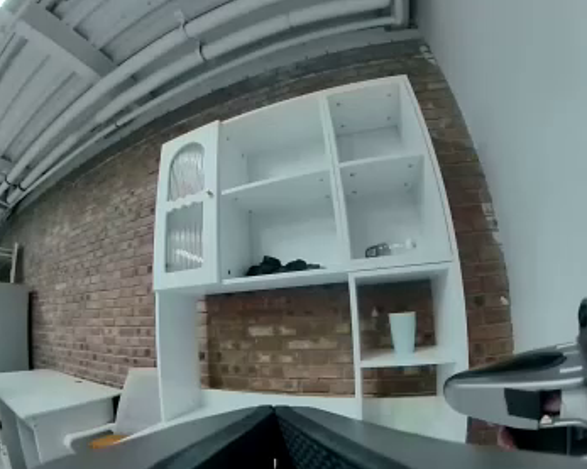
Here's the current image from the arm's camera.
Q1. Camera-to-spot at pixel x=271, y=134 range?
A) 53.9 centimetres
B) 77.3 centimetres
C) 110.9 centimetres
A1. C) 110.9 centimetres

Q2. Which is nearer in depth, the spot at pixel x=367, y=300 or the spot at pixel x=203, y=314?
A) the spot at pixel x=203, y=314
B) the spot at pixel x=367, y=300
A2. B) the spot at pixel x=367, y=300

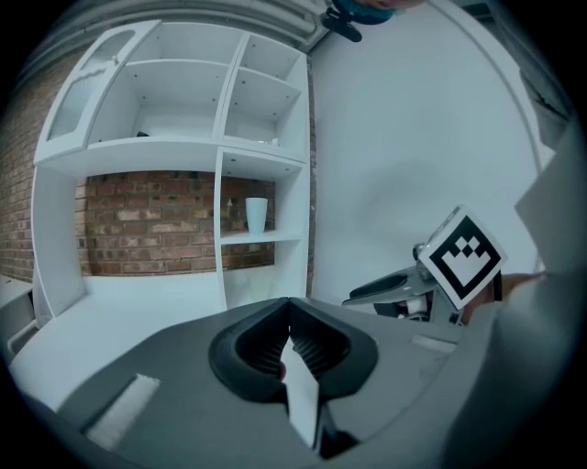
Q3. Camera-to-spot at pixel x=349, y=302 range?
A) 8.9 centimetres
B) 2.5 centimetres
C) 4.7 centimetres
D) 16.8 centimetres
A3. D) 16.8 centimetres

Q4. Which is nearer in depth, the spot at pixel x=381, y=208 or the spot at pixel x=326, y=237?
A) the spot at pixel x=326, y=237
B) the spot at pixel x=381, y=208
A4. B) the spot at pixel x=381, y=208

